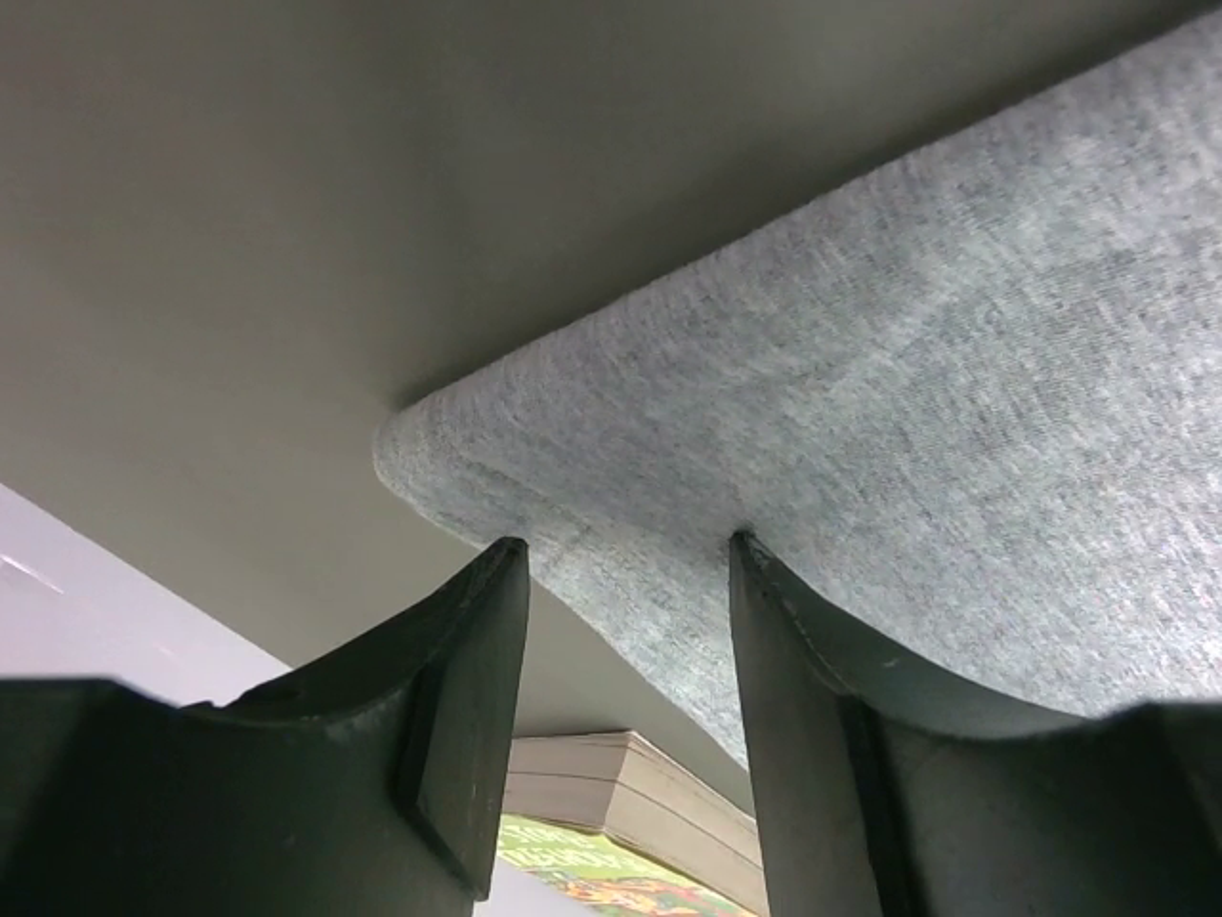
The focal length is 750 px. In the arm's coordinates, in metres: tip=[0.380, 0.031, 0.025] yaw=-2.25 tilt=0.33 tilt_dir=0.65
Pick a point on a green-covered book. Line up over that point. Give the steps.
Green-covered book: at (579, 877)
Going straight down, the gripper lands at: (631, 542)
Error right in the image ≈ -0.020 m
Error up in the image ≈ -0.215 m
Image right, in the arm's axes = (cos(yaw), sin(yaw)) = (cos(-2.25), sin(-2.25)) = (-0.628, -0.778)
Image up, in the arm's axes = (-sin(yaw), cos(yaw)) = (0.778, -0.628)
Move = error right × image right + error up × image up = -0.020 × (-0.628, -0.778) + (-0.215) × (0.778, -0.628) = (-0.155, 0.151) m
New position = tip + move = (0.380, 0.031) + (-0.155, 0.151) = (0.225, 0.182) m
Length of the move = √((-0.155)² + 0.151²) = 0.216 m
Lined up before moving (within 0.02 m)? 0.216 ≥ 0.02, so no
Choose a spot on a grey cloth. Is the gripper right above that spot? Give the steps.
Grey cloth: at (944, 381)
Going straight down, the gripper lands at: (631, 542)
Error right in the image ≈ 0.047 m
Error up in the image ≈ 0.052 m
Image right, in the arm's axes = (cos(yaw), sin(yaw)) = (cos(-2.25), sin(-2.25)) = (-0.628, -0.778)
Image up, in the arm's axes = (-sin(yaw), cos(yaw)) = (0.778, -0.628)
Move = error right × image right + error up × image up = 0.047 × (-0.628, -0.778) + 0.052 × (0.778, -0.628) = (0.011, -0.069) m
New position = tip + move = (0.380, 0.031) + (0.011, -0.069) = (0.391, -0.038) m
Length of the move = √(0.011² + (-0.069)²) = 0.070 m
Lined up (within 0.02 m)? 0.070 ≥ 0.02, so no
